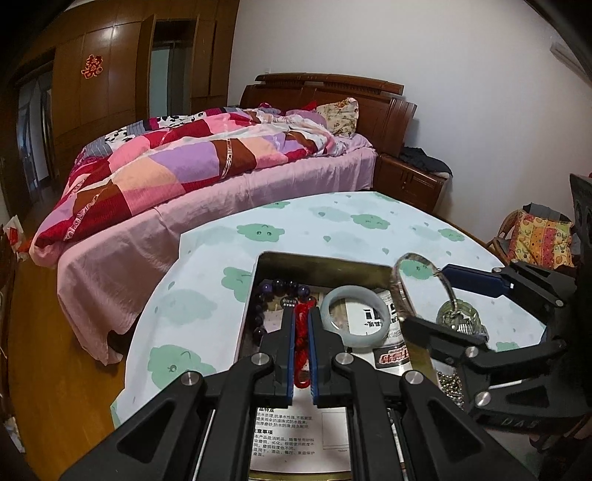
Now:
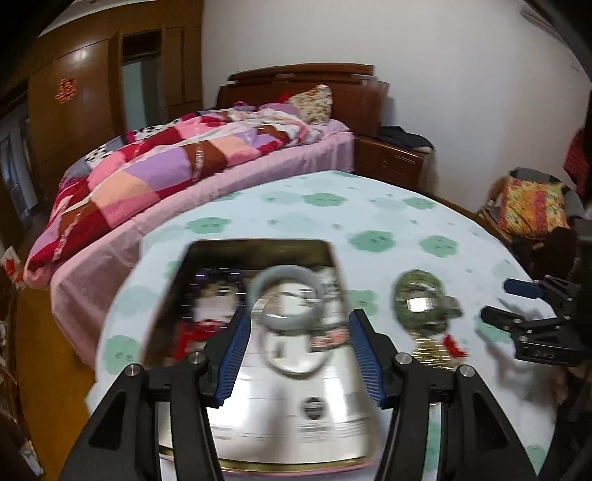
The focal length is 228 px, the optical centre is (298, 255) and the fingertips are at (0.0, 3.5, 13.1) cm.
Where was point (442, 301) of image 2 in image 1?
[475, 329]
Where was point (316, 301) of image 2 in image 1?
[381, 322]
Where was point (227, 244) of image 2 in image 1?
[294, 258]
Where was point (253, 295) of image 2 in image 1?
[325, 313]
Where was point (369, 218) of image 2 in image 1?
[412, 245]
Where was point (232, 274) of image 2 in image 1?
[300, 289]
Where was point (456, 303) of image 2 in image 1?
[485, 331]
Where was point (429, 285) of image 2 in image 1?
[466, 313]
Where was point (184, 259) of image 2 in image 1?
[256, 271]
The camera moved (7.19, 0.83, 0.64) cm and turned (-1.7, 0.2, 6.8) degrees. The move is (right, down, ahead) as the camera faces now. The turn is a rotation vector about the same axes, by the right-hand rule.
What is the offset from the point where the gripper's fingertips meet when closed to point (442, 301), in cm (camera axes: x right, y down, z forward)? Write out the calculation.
Same point in image 1: (475, 329)
Lens distortion: too large to triangulate
Depth by eye ≈ 19.6 cm
Right of the camera ≈ 14.7 cm
Down from the camera ≈ 4.7 cm
From the fingertips = (right, down, depth) - fingertips = (14.7, 4.7, 19.6) - (0.0, 3.5, 13.1) = (14.7, 1.2, 6.5) cm
Between the fingers? no
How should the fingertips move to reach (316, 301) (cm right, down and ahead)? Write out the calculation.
Same point in image 1: (381, 322)
Lens distortion: too large to triangulate
Depth by eye ≈ 20.1 cm
Right of the camera = (x - centre x) * depth / focal length = (316 - 298) * 20.1 / 228 = 1.6 cm
Down from the camera = (y - centre y) * depth / focal length = (301 - 255) * 20.1 / 228 = 4.1 cm
From the fingertips = (right, down, depth) - fingertips = (1.6, 4.1, 20.1) - (0.0, 3.5, 13.1) = (1.6, 0.6, 7.0) cm
Between the fingers? no
